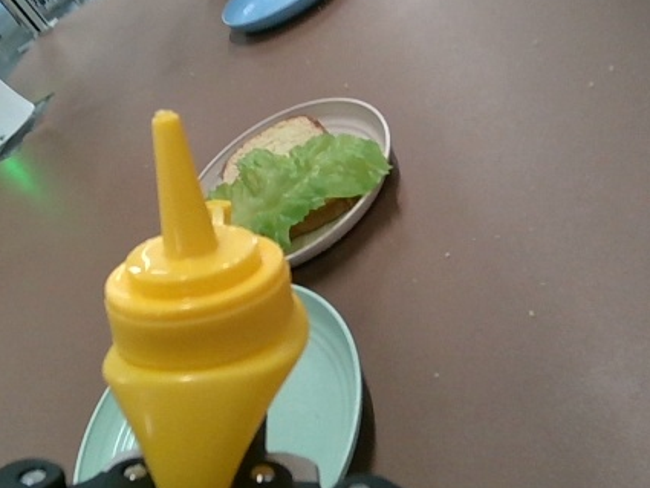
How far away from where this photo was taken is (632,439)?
0.269 meters

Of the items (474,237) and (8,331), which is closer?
(474,237)

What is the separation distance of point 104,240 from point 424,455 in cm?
41.8

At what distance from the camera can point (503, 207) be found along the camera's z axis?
0.387 meters

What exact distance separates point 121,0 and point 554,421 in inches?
53.72

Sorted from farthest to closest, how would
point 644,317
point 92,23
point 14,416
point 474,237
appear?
1. point 92,23
2. point 14,416
3. point 474,237
4. point 644,317

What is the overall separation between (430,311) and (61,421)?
0.292 meters

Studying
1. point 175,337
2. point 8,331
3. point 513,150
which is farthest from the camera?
point 8,331

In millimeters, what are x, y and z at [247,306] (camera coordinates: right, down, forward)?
(-15, 12, 110)

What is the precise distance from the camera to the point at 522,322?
0.329 metres

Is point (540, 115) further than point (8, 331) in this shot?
No

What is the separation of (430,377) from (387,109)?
0.884 feet

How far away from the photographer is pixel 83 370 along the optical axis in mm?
472

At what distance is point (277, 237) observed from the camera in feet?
1.374

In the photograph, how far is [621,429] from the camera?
0.273 m

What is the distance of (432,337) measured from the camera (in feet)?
1.139

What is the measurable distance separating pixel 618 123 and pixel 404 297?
0.179 metres

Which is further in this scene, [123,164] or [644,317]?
[123,164]

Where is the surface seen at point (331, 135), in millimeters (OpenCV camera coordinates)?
(4, -88, 477)

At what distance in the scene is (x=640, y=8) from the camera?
1.502 feet

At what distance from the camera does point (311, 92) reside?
0.607 meters

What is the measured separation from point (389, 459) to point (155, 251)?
0.751 ft

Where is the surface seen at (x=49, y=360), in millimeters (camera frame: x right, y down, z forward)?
(-241, 102, 503)
